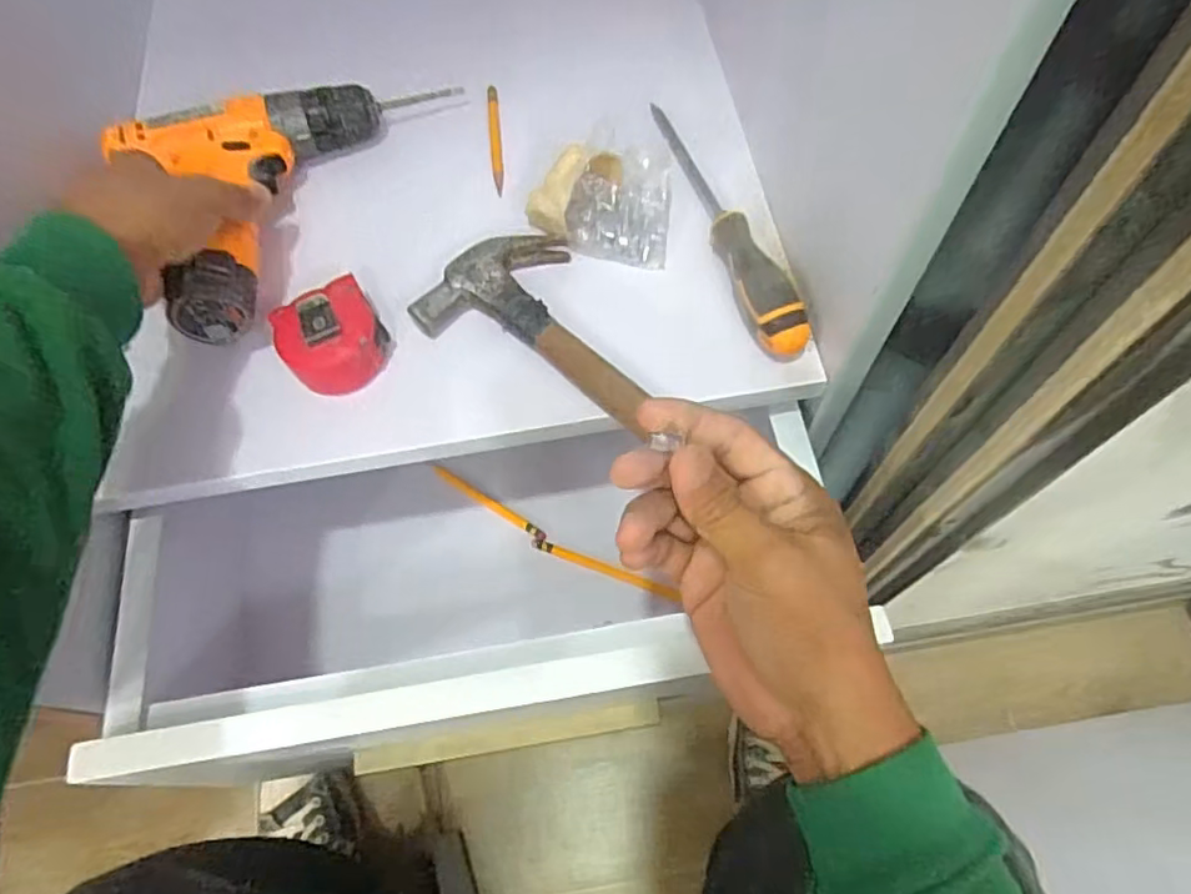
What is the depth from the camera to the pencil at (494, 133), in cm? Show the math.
Opposite edges: (491, 84), (500, 197)
Physical span across the view ≈ 8.6 cm
Apparent span = √((500 − 491)² + (197 − 84)²) = 113 px
Focal length ≈ 730 px
Distance from the camera = focal length × physical span ÷ apparent span = 730 × 8.6 ÷ 113 = 55.6 cm
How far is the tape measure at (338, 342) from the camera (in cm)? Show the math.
Opposite edges: (305, 292), (359, 390)
Physical span across the view ≈ 7.1 cm
Apparent span = √((359 − 305)² + (390 − 292)²) = 112 px
Distance from the camera = focal length × physical span ÷ apparent span = 730 × 7.1 ÷ 112 = 46.3 cm
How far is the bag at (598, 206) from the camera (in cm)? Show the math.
Opposite edges: (525, 207), (670, 206)
Physical span across the view ≈ 9.9 cm
Apparent span = √((670 − 525)² + (207 − 206)²) = 145 px
Distance from the camera = focal length × physical span ÷ apparent span = 730 × 9.9 ÷ 145 = 49.8 cm
